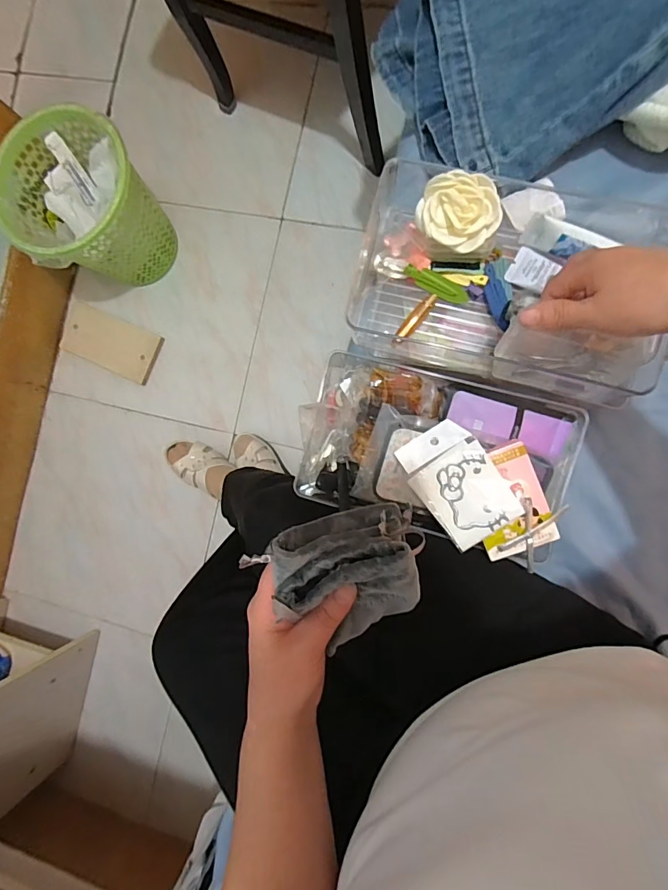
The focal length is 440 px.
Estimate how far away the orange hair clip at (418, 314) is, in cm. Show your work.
Edge pixels: (434, 295), (398, 340)
Physical size ≈ 5.6 cm
Apparent size = sqrt((434 - 398)^2 + (340 - 295)^2) = 58 px
Depth = focal length * physical size / apparent size = 440 * 5.6 / 58 = 42.5 cm
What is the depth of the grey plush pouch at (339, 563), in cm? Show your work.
Edge pixels: (275, 604), (415, 559)
Physical size ≈ 10.1 cm
Apparent size = sqrt((415 - 275)^2 + (604 - 559)^2) = 147 px
Depth = focal length * physical size / apparent size = 440 * 10.1 / 147 = 30.2 cm
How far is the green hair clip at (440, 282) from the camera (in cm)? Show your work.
Edge pixels: (405, 268), (467, 301)
Physical size ≈ 6.8 cm
Apparent size = sqrt((467 - 405)^2 + (301 - 268)^2) = 70 px
Depth = focal length * physical size / apparent size = 440 * 6.8 / 70 = 42.7 cm
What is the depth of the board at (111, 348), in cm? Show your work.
Edge pixels: (64, 322), (156, 361)
Physical size ≈ 23.5 cm
Apparent size = sqrt((156 - 64)^2 + (361 - 322)^2) = 100 px
Depth = focal length * physical size / apparent size = 440 * 23.5 / 100 = 103.4 cm
